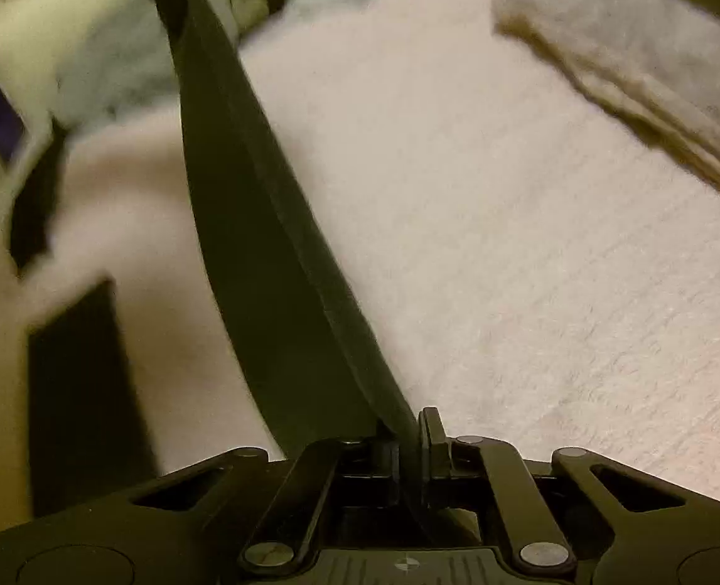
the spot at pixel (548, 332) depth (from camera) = 0.261 m
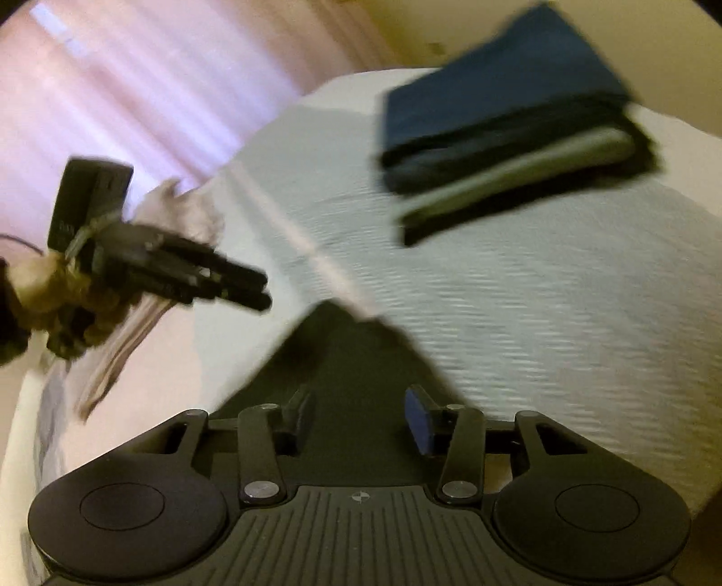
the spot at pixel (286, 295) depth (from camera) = 0.466 m
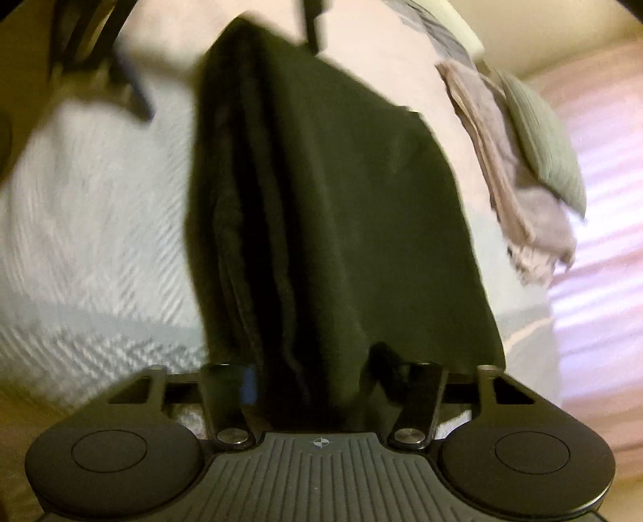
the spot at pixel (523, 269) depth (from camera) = 0.596 m
